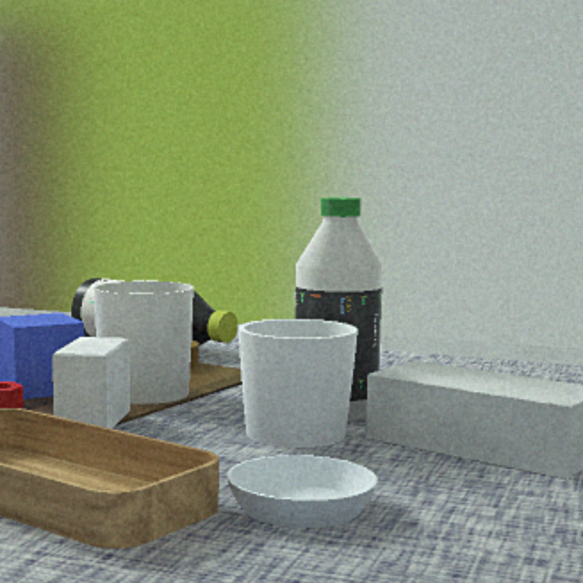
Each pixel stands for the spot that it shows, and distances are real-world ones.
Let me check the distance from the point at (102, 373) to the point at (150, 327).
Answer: Approximately 96 millimeters
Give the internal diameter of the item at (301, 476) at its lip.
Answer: Approximately 81 millimeters
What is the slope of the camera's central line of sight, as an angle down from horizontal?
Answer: Approximately 8 degrees
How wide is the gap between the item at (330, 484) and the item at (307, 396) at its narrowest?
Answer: Approximately 81 millimeters
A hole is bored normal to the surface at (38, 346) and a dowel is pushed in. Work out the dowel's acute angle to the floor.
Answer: Approximately 0 degrees
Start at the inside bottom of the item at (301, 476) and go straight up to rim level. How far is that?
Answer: Approximately 16 millimeters
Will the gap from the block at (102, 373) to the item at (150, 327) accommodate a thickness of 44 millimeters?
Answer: No
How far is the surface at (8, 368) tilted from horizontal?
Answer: Approximately 90 degrees
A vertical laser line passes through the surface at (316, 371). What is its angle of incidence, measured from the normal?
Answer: Approximately 85 degrees
